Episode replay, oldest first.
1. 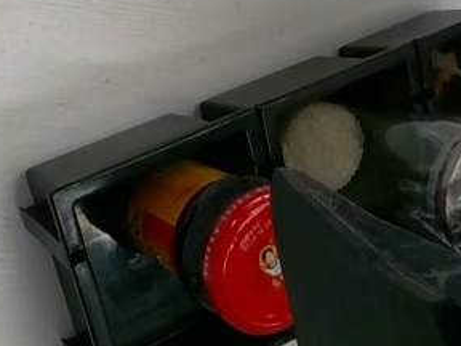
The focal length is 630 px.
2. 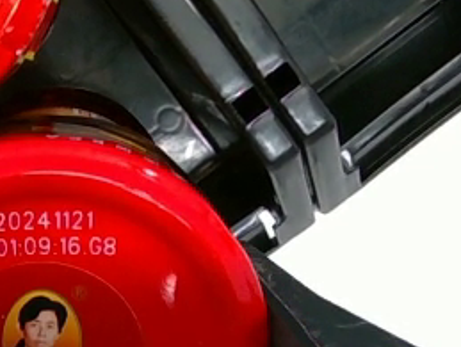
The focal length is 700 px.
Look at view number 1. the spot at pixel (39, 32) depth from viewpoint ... 13.3 inches.
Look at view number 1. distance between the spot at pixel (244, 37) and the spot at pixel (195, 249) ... 7.4 inches.
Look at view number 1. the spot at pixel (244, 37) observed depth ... 16.4 inches.
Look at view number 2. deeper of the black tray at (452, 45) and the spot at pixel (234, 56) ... The black tray at (452, 45).
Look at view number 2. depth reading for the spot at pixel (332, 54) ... 10.1 inches.
